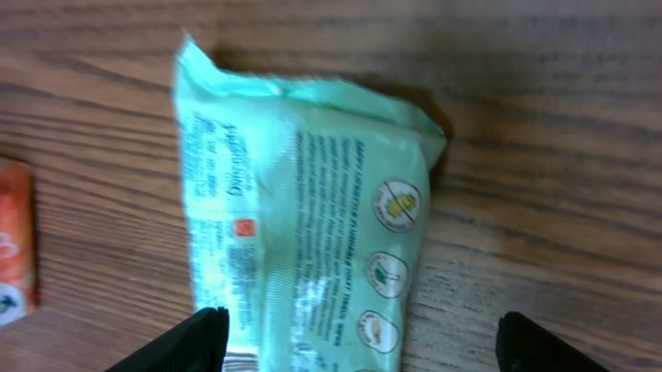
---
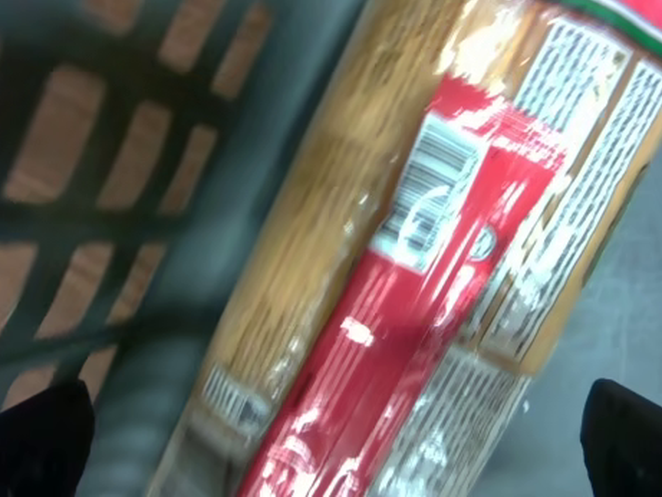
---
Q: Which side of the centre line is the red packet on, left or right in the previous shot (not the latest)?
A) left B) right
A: A
